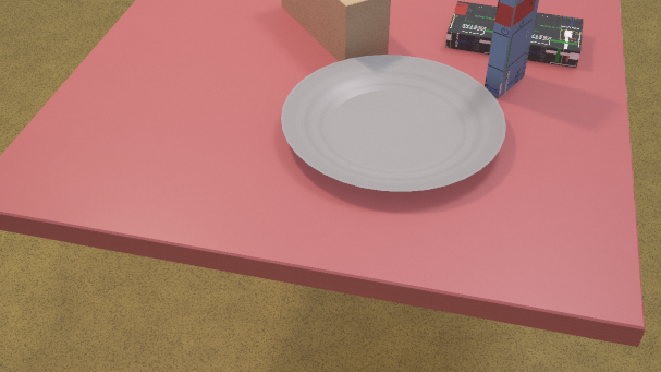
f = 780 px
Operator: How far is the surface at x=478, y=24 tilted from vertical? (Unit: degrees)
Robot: ~90°
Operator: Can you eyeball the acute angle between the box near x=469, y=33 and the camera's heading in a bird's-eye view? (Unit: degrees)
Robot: ~74°
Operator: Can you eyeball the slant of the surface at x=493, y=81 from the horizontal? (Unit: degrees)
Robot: ~90°
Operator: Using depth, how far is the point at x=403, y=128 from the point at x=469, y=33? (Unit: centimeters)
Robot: ~20.8 cm
